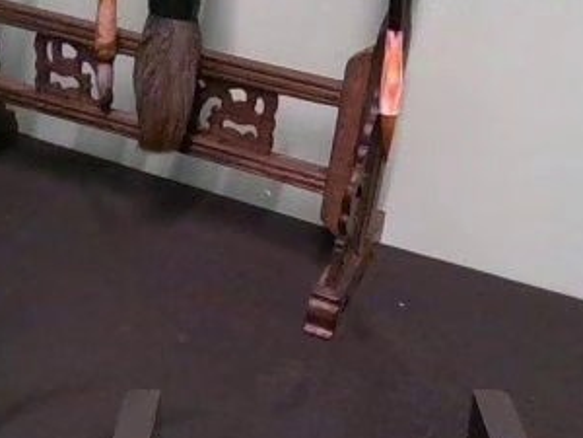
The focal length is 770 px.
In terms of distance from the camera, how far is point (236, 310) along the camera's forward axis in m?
0.368

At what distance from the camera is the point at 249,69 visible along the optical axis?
1.213 ft

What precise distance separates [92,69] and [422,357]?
0.734ft

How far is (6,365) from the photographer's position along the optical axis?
31.7 cm

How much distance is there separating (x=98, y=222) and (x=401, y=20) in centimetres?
20.2

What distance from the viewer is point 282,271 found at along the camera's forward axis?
40.2 centimetres

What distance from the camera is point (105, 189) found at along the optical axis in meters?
0.457

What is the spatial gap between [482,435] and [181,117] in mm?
249

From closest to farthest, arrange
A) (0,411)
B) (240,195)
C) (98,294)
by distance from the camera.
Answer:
(0,411) → (98,294) → (240,195)

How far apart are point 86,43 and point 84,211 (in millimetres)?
95

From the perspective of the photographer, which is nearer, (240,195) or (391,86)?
(391,86)

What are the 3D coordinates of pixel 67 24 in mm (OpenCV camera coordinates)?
(-118, -102, 394)

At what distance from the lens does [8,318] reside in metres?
0.341

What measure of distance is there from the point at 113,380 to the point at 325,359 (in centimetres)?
9.2

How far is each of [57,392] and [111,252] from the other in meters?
0.106

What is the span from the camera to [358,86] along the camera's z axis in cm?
34.7

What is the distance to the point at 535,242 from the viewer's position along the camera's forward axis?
408mm

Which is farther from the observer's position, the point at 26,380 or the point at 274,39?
the point at 274,39

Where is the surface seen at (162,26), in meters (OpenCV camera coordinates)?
(-0.059, -0.088, 0.345)

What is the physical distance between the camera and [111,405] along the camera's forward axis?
303 mm

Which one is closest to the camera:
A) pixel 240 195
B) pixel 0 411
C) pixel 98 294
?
pixel 0 411

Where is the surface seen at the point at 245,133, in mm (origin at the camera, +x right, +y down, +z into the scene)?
(-23, -44, 387)
